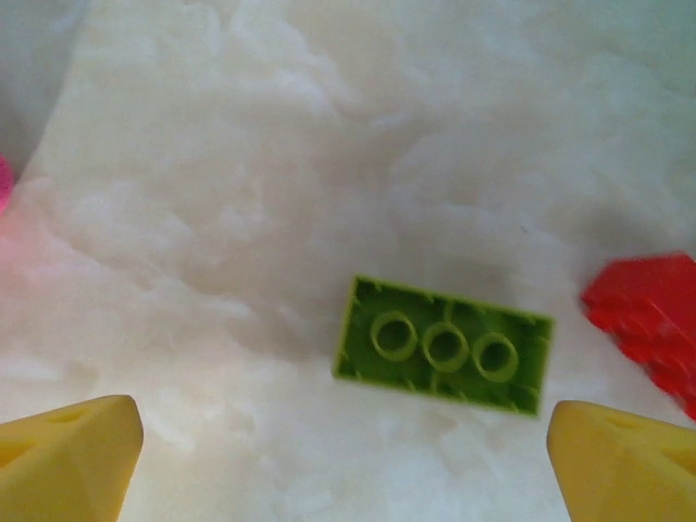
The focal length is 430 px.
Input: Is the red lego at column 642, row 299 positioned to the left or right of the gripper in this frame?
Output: right
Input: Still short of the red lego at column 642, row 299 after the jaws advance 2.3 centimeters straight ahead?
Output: yes
